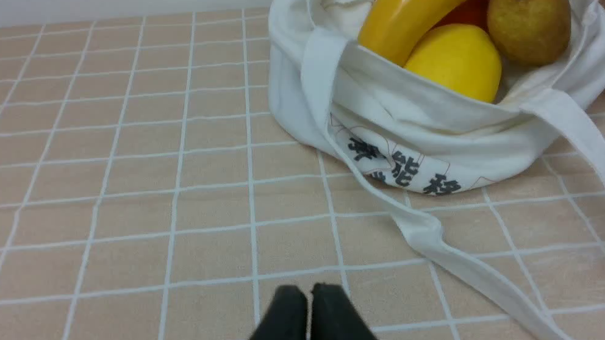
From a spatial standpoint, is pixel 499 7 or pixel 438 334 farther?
pixel 499 7

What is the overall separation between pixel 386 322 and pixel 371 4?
20.7cm

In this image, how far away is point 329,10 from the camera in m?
0.361

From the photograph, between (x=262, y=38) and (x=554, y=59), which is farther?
(x=262, y=38)

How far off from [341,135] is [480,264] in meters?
0.118

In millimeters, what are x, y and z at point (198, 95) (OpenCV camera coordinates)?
(-82, -59, 438)

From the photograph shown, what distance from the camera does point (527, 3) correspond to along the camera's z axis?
32.2 centimetres

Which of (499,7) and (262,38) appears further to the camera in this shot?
(262,38)

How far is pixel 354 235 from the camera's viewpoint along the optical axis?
0.319 metres

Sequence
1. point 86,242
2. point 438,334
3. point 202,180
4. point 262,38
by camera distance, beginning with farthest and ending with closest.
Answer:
1. point 262,38
2. point 202,180
3. point 86,242
4. point 438,334

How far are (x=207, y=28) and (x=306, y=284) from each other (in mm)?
317

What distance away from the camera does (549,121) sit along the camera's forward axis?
0.287m

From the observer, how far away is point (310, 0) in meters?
0.321

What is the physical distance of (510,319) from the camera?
0.899 feet

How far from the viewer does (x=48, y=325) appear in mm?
279

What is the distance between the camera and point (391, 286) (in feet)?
0.957

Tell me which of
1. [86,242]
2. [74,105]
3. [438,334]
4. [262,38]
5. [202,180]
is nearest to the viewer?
[438,334]

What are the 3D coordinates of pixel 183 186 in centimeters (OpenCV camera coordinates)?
(-7.8, 1.1, 35.7)

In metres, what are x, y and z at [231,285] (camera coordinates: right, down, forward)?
(-0.038, 0.063, 0.295)

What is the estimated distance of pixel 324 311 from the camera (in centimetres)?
10.0

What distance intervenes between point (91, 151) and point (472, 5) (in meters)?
0.274

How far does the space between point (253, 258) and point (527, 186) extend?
0.176 meters

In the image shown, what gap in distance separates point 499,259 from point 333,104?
13.2cm
